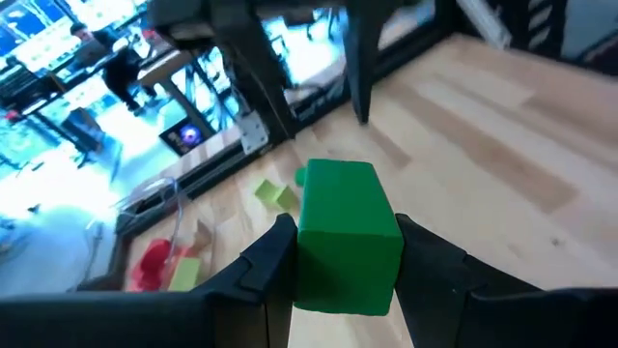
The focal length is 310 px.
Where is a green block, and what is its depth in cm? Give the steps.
Position in the image: (351, 240)
Endpoints: (299, 234), (403, 241)
Size in pixels = sqrt((403 - 299)^2 + (241 - 234)^2) = 104 px
True size: about 2.9 cm
Depth = focal length * true size / size in pixels = 310 * 2.9 / 104 = 8.6 cm
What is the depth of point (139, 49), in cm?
333.7
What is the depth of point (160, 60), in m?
1.569
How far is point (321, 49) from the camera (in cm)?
293.9
